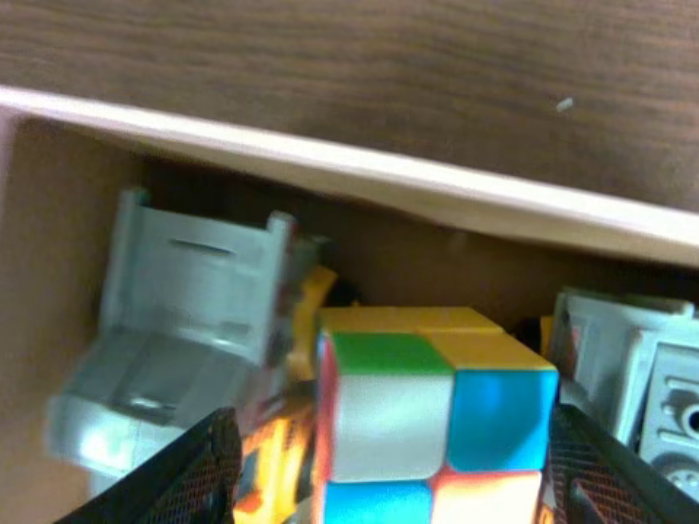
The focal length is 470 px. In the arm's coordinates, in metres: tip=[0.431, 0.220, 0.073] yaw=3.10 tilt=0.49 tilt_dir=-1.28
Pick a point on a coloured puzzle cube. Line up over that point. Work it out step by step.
Coloured puzzle cube: at (436, 390)
Spot straight below the gripper: (381, 431)
Offset right in the picture ≈ 0.011 m
Offset up in the picture ≈ 0.008 m
Picture right, in the arm's axes = (cos(yaw), sin(yaw)) = (cos(3.10), sin(3.10)) = (-0.999, 0.042)
Picture up, in the arm's axes = (-sin(yaw), cos(yaw)) = (-0.042, -0.999)
Move = offset right × picture right + offset up × picture up = 0.011 × (-0.999, 0.042) + 0.008 × (-0.042, -0.999) = (-0.011, -0.008) m
Goal = tip + move = (0.431, 0.220) + (-0.011, -0.008) = (0.420, 0.212) m
Distance to move = √((-0.011)² + (-0.008)²) = 0.014 m
Lined up before moving (within 0.02 m)? 0.014 < 0.02, so yes
